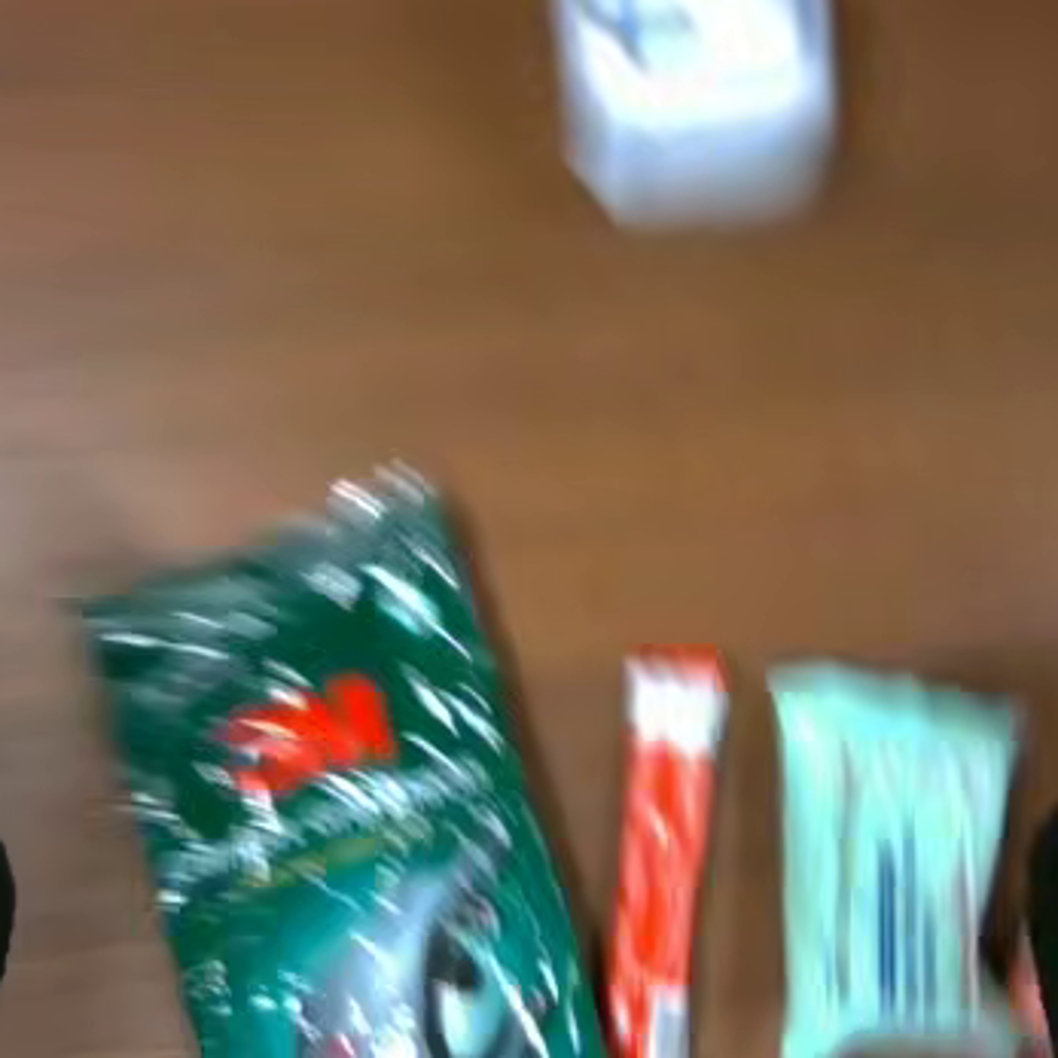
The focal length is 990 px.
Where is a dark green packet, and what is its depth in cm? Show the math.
Location: (361, 904)
Endpoints: (151, 859), (515, 757)
Span in the image = √((515 - 151)² + (859 - 757)²) = 378 px
Actual span ≈ 13.4 cm
Distance from the camera = focal length × actual span / span in the image = 990 × 13.4 / 378 = 35.1 cm
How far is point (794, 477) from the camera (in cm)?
40.0
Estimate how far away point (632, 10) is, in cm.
37.3
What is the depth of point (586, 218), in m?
0.433
